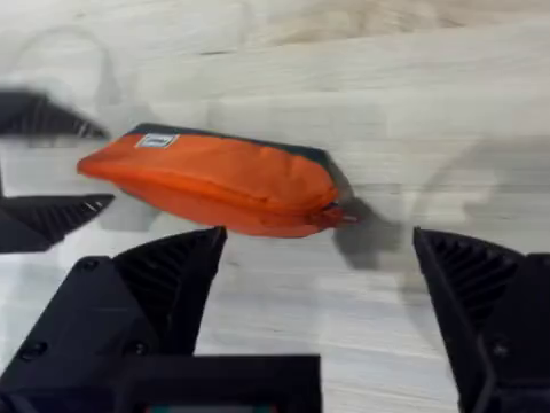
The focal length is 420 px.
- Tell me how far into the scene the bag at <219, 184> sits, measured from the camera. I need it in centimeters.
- Around 32.4 centimeters.
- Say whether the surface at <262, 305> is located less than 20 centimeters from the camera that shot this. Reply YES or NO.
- NO.
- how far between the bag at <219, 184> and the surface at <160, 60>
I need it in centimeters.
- Around 19.6 centimeters.
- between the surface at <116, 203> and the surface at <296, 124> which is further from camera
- The surface at <116, 203>.
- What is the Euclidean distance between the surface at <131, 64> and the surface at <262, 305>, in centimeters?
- Around 28.8 centimeters.
